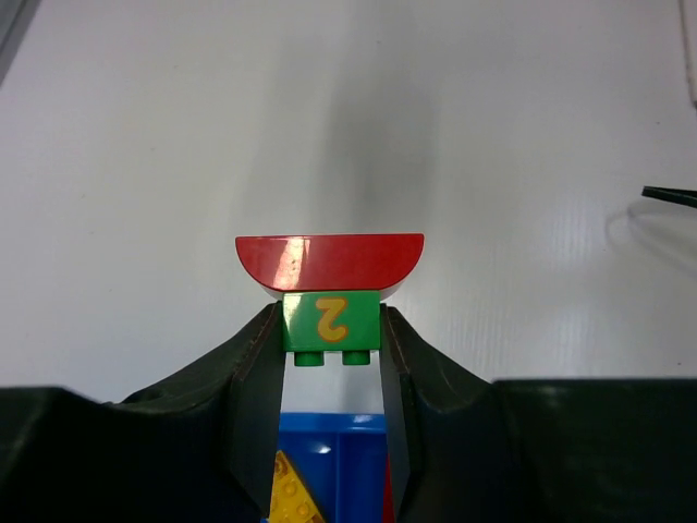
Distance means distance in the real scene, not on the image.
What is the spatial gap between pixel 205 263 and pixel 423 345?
1.001ft

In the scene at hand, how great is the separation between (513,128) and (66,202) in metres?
0.42

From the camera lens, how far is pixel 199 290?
36.4cm

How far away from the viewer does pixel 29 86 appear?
45.3 centimetres

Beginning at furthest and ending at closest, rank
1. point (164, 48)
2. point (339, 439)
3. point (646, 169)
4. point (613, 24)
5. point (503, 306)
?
1. point (164, 48)
2. point (613, 24)
3. point (646, 169)
4. point (503, 306)
5. point (339, 439)

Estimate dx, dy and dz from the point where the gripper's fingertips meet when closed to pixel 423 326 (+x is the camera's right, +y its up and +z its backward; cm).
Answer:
(6.3, -3.2, -18.9)

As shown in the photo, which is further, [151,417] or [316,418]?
[316,418]

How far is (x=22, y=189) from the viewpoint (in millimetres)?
412

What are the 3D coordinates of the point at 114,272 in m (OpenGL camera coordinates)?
(-0.211, -0.010, -0.375)

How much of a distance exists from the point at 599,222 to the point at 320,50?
0.31 meters

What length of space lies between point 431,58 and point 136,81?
0.31 m

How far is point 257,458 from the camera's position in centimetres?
9.8

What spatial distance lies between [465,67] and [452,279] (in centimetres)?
21.8

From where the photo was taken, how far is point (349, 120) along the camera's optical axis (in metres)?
0.41

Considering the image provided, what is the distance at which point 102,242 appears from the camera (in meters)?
0.39

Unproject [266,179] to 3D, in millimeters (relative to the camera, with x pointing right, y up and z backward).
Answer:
(-80, 76, -393)

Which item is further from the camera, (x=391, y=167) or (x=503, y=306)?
(x=391, y=167)

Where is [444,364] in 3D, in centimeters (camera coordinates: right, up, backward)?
(2.0, -2.2, -9.2)

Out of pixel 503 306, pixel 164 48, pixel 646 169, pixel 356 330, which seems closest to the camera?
pixel 356 330

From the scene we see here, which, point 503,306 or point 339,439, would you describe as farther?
point 503,306

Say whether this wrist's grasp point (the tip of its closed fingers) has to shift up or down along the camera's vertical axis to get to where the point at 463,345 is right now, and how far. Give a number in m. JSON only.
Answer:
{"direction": "down", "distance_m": 0.047}

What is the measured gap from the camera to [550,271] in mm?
345

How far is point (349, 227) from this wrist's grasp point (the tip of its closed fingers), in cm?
22.7

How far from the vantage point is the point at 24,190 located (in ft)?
1.35

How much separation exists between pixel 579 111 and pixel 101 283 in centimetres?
45.9

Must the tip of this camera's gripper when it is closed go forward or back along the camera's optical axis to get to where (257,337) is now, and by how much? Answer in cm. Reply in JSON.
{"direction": "back", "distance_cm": 3.8}

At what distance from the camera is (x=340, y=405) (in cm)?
32.5
